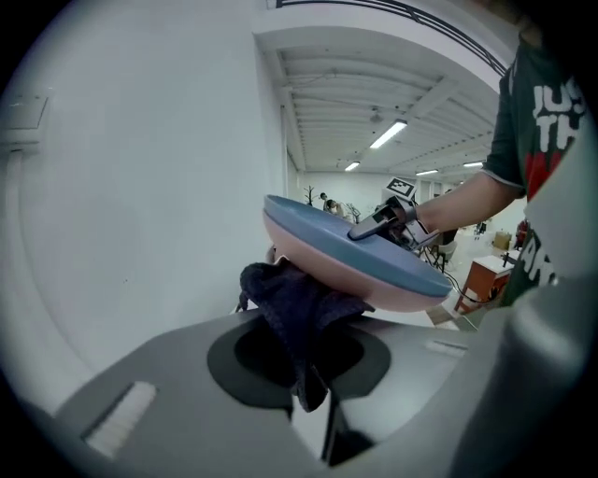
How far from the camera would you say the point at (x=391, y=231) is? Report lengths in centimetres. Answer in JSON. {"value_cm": 26}
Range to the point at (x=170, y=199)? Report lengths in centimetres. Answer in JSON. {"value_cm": 28}
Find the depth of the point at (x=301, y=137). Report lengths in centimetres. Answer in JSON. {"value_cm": 283}
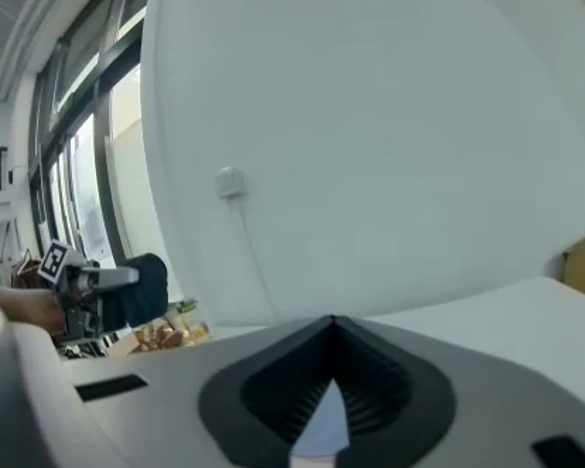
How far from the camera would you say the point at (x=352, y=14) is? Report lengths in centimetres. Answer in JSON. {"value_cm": 47}
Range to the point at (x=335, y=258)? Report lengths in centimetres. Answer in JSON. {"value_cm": 66}
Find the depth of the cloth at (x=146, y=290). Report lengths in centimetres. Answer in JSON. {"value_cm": 31}
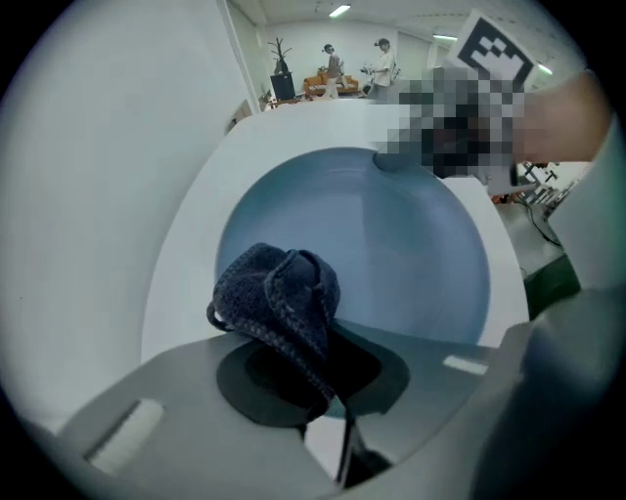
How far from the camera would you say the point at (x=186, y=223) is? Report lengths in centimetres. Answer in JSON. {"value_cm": 22}
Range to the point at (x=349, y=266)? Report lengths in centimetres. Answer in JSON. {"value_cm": 15}
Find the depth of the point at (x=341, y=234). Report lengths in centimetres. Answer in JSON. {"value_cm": 15}
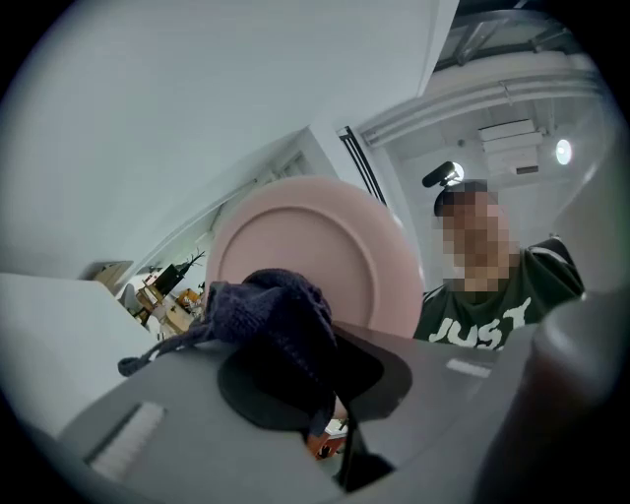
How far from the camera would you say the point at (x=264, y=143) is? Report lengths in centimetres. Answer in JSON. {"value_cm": 92}
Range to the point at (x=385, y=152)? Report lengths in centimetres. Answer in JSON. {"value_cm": 271}
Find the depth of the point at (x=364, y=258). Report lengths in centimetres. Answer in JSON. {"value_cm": 10}
